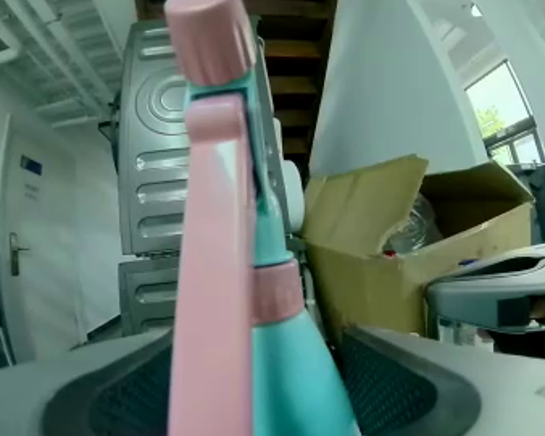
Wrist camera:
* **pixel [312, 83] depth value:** 1.71 m
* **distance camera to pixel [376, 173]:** 0.62 m
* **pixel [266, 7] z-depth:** 1.23 m
